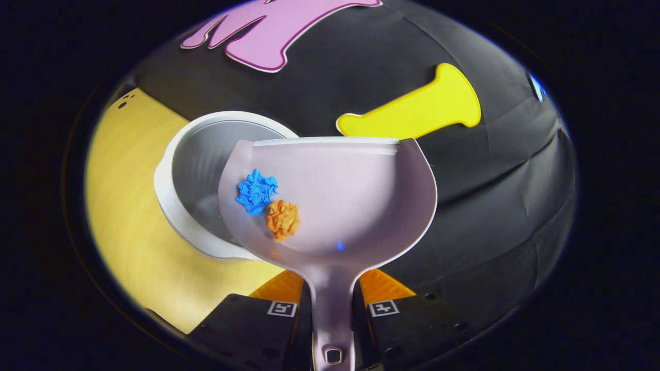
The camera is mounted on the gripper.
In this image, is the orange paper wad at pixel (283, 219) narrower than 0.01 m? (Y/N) N
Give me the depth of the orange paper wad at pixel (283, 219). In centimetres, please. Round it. 15
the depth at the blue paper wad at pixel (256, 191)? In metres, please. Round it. 0.15
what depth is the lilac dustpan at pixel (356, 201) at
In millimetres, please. 163
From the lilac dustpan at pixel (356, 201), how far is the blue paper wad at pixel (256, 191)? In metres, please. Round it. 0.10
